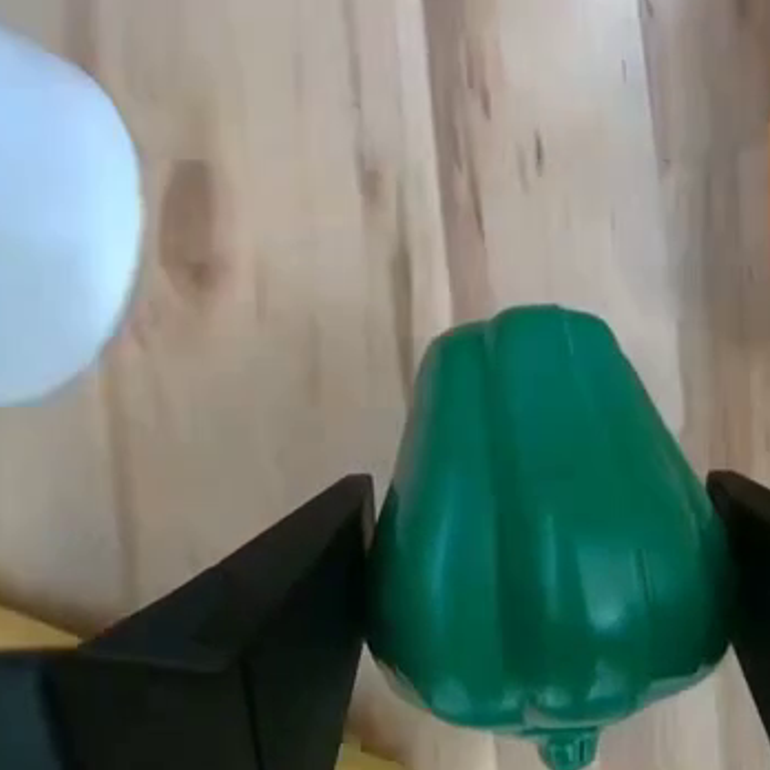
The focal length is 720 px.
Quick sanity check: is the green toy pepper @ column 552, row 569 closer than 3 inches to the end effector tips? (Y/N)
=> Y
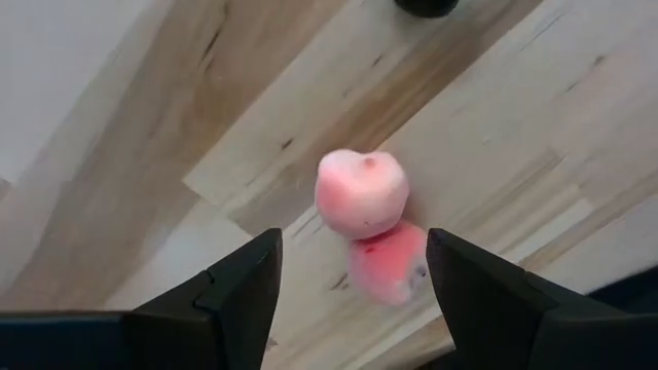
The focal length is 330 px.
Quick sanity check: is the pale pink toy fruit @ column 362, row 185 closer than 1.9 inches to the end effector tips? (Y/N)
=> Y
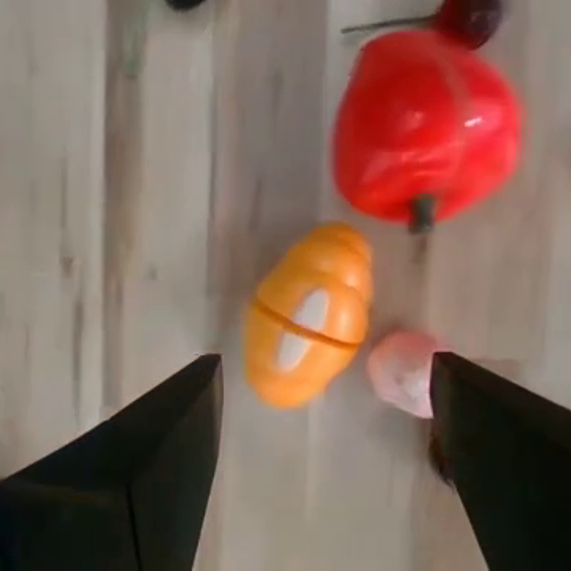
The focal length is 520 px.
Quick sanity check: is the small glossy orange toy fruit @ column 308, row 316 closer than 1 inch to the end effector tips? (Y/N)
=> N
